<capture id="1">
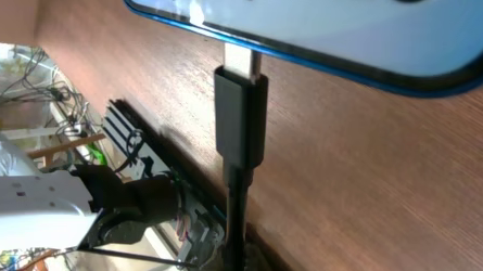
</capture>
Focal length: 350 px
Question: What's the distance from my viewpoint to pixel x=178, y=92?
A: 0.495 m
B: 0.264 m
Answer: A

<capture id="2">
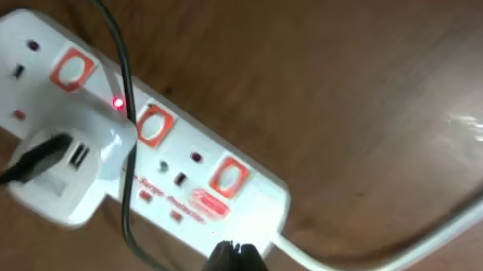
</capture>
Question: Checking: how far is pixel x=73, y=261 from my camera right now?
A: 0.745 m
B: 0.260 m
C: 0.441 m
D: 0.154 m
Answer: B

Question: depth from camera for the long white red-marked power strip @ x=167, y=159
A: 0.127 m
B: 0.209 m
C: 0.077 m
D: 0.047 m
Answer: B

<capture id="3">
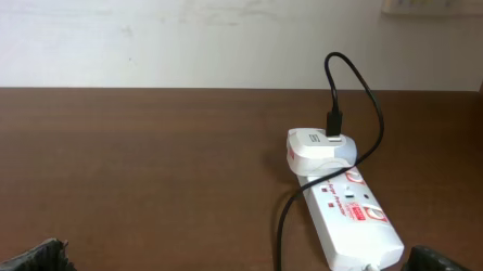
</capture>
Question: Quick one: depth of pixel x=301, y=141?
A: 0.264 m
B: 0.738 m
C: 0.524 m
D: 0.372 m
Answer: D

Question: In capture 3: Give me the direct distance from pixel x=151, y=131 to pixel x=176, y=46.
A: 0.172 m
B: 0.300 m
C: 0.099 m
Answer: A

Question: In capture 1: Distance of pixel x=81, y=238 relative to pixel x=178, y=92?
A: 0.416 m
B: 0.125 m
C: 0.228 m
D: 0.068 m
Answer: C

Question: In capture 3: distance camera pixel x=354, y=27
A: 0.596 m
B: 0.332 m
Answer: A

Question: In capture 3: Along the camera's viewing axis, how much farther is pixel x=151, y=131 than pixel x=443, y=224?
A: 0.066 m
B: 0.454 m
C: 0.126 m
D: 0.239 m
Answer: C

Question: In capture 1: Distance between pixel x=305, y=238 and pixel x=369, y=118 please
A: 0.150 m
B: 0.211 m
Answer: A

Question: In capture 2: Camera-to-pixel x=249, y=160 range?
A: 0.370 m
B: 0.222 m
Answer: B

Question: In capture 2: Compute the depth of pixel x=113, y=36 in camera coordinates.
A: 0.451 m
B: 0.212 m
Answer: B

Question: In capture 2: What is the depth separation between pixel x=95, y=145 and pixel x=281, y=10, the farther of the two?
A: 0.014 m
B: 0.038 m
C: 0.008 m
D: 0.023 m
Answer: B

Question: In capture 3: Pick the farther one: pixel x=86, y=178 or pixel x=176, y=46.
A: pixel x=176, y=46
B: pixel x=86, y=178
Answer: A

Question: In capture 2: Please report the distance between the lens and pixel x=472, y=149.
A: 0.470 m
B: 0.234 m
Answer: B

